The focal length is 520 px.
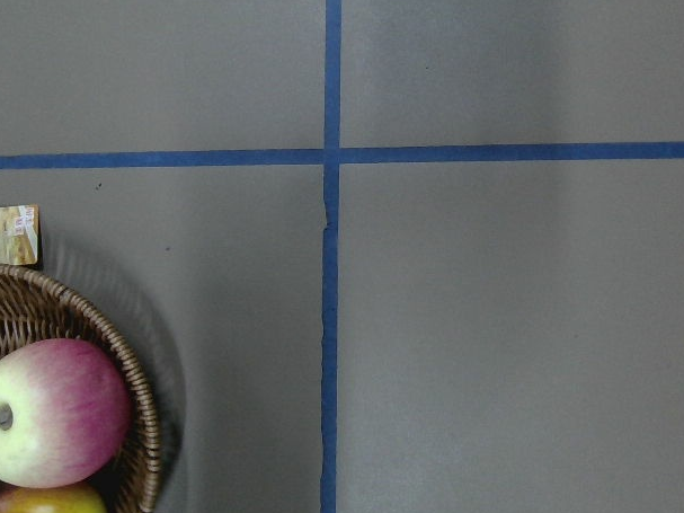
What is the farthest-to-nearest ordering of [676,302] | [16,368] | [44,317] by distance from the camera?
[44,317] → [676,302] → [16,368]

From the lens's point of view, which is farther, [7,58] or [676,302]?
[7,58]

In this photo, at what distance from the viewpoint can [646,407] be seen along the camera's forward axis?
1.028ft

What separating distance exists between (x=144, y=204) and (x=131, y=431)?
0.144 m

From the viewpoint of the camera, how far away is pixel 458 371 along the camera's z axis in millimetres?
325

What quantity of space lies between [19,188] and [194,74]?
145 millimetres

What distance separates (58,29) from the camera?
354mm

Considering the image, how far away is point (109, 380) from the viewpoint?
29.4 cm

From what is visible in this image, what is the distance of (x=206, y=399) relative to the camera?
34.1 centimetres

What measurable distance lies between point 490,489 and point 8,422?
27.6cm

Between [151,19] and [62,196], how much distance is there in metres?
0.134

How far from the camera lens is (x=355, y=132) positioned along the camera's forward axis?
332mm

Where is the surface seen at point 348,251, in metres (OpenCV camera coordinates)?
(0.004, -0.003, 0.333)

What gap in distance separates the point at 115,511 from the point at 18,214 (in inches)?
8.08

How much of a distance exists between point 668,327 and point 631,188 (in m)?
0.086

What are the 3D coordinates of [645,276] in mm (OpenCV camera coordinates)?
(181, 12, 313)

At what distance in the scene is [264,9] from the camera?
0.339m

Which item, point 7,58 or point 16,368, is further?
point 7,58

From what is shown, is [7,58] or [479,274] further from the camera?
[7,58]

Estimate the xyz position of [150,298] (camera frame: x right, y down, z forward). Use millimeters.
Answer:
(-127, 28, 345)

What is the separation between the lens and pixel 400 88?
12.94 inches

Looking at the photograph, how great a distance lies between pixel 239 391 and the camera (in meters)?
0.339

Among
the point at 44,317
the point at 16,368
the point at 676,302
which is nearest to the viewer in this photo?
the point at 16,368
